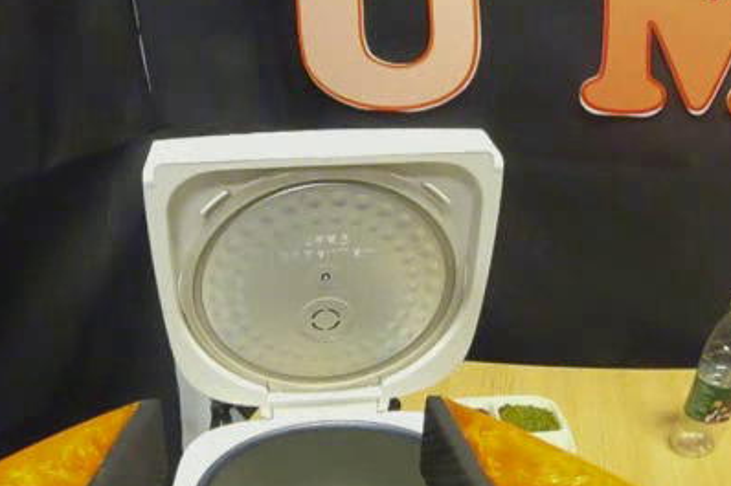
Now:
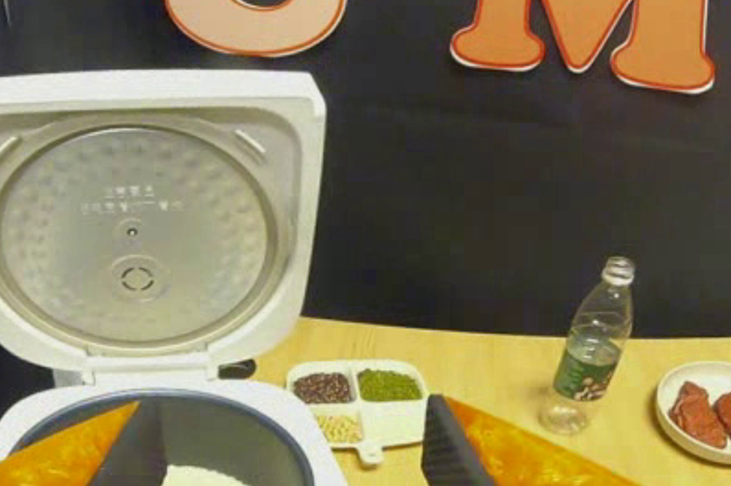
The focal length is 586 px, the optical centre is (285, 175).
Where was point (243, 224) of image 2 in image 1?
[425, 268]
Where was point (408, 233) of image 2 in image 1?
[550, 273]
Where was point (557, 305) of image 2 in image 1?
[691, 335]
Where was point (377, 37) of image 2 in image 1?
[510, 89]
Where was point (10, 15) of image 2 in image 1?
[150, 74]
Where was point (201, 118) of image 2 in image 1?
[394, 172]
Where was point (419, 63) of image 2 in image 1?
[551, 113]
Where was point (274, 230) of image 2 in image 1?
[452, 273]
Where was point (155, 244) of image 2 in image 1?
[345, 288]
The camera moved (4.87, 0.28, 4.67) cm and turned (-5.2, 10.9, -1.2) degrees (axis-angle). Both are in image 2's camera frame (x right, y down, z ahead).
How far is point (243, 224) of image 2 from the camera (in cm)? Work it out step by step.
Same point in image 1: (425, 268)
Lens distortion: too large to triangulate
Depth ≈ 38.3 cm
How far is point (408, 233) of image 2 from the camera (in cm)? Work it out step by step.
Same point in image 1: (550, 273)
Lens distortion: too large to triangulate
Depth ≈ 79.6 cm
